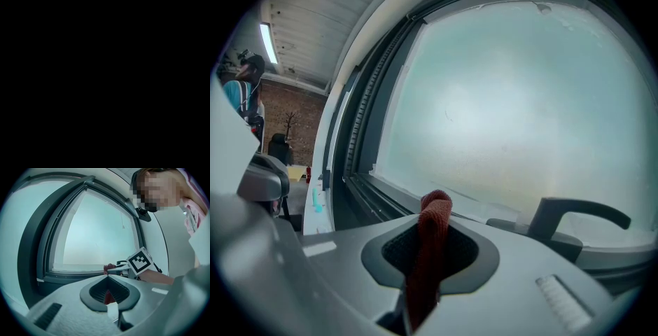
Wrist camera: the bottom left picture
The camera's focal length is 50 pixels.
does the cloth at (109,267) sit further than 9.7 cm away from the lens
[1] Yes
[2] No

[1]

Does point (97,273) or point (86,283) sit farther from the camera?
[1] point (97,273)
[2] point (86,283)

[1]

What is the distance between the camera and point (102,236)?
[1] 33.9 cm
[2] 60.7 cm

[1]

How much distance lies between point (86,283) and the cloth at (109,267), point to point?
[1] 4.8 cm
[2] 17.9 cm
[3] 9.3 cm
[4] 34.6 cm

[2]

What's the camera depth reading for point (70,224)?
[1] 6.1 cm
[2] 9.6 cm
[3] 23.3 cm
[4] 14.9 cm

[3]

which of point (66,282) and point (127,257) does the camera see from farther away
[1] point (127,257)
[2] point (66,282)

[1]

Is the gap between the camera and point (144,247) smaller than 23 cm?
[1] No
[2] Yes

[1]

how far apart point (70,224) and point (102,236)
[1] 86.1 cm
[2] 22.0 cm
[3] 43.6 cm

[2]

